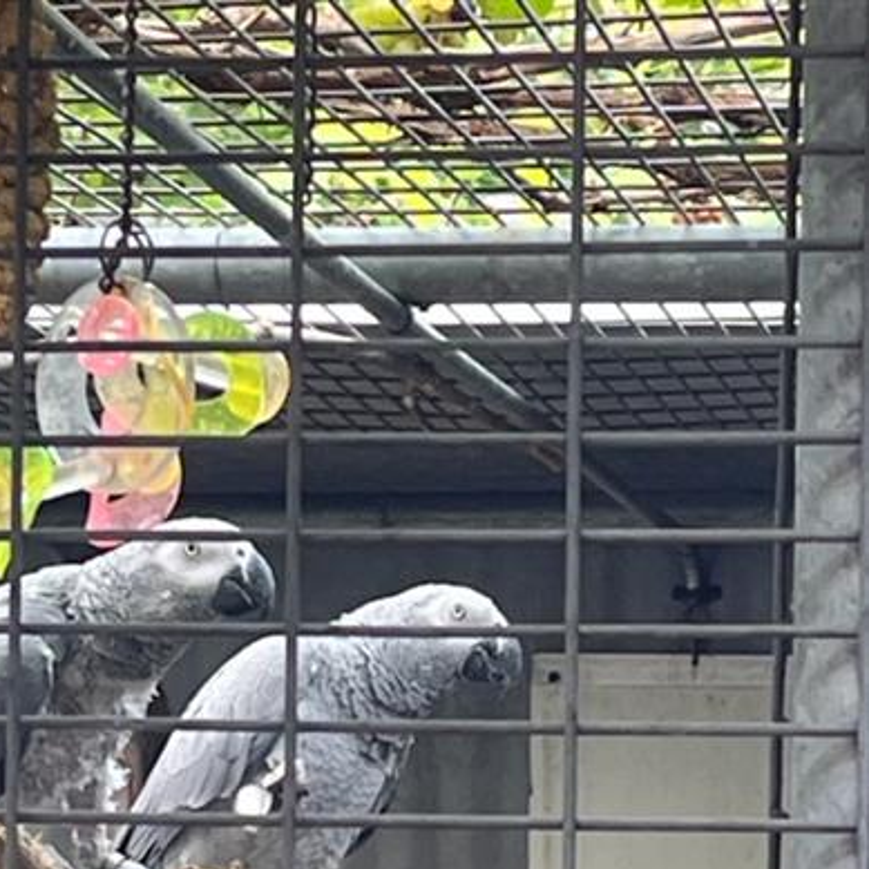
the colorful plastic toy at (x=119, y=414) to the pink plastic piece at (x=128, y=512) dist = 0.08 meters
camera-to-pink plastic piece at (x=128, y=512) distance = 2.06 meters
